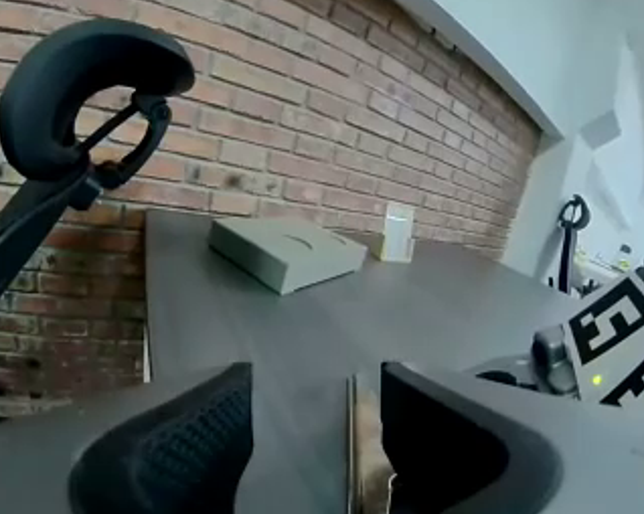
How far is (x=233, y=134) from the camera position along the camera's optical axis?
618mm

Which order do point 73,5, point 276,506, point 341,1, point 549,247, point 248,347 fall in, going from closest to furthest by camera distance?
point 276,506 → point 248,347 → point 73,5 → point 341,1 → point 549,247

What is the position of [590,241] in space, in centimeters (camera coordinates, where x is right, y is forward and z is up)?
(260.7, 243.7, 8.5)

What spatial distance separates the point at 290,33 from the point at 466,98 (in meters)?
0.70

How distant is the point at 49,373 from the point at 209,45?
2.819 feet

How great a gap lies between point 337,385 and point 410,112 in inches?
32.60

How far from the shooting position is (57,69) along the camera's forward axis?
0.14 m

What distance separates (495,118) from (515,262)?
32.39 inches

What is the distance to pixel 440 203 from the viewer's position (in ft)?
3.57

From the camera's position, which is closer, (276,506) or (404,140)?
(276,506)

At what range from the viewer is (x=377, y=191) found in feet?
2.96

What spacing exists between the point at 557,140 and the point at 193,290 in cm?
179.6

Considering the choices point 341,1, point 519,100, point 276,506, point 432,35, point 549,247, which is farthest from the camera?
point 549,247

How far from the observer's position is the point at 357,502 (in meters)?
0.17

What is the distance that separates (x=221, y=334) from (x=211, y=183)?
17.19 inches

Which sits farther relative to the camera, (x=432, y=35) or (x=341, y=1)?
(x=432, y=35)

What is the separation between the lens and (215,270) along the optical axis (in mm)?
433

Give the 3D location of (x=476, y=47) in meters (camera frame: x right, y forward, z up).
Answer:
(0.476, 0.743, 0.624)

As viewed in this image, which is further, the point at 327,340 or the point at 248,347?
the point at 327,340

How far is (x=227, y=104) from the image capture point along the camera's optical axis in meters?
0.58

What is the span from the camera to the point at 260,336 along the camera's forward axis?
32.2cm

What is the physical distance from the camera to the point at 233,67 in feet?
1.82

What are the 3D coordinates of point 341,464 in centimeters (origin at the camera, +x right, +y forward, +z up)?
(1.4, 20.2, -15.0)
